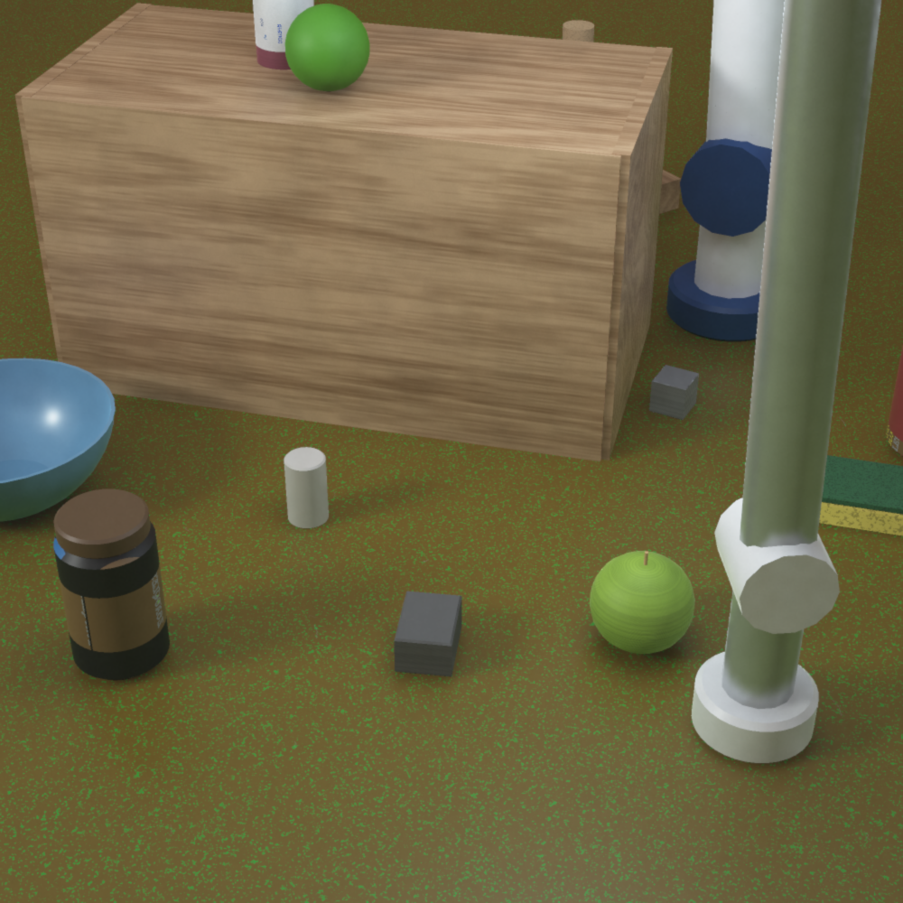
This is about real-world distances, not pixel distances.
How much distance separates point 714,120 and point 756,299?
0.572 ft

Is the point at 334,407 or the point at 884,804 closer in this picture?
the point at 884,804

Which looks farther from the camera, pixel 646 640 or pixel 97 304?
pixel 97 304

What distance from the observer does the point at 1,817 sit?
951 mm

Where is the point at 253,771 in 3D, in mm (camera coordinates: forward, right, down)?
(984, -125, 203)

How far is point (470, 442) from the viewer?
1.30 meters

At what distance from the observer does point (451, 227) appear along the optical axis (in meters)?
1.19

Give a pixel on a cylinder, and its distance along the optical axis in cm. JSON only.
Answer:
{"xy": [306, 488], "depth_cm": 117.5}

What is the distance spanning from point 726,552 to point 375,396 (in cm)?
43.3

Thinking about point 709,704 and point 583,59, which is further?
point 583,59

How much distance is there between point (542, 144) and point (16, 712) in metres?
0.55

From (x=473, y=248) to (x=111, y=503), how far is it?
35.4cm

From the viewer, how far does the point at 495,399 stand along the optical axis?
1.27m

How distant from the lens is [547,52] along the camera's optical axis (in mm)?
1312

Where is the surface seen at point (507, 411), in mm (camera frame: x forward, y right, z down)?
(1271, 46, -33)

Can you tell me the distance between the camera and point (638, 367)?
1.40 meters

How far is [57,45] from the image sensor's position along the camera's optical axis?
2.11m

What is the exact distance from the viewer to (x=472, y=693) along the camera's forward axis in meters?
1.04

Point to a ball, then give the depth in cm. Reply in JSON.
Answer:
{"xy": [327, 47], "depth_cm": 119.0}
